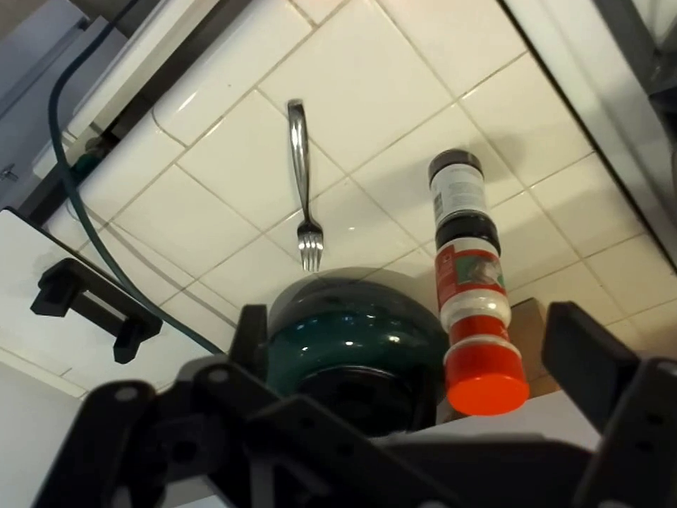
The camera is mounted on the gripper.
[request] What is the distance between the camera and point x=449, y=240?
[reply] 365 millimeters
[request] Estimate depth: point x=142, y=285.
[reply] 580 millimeters
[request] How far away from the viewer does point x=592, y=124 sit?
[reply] 419 millimeters
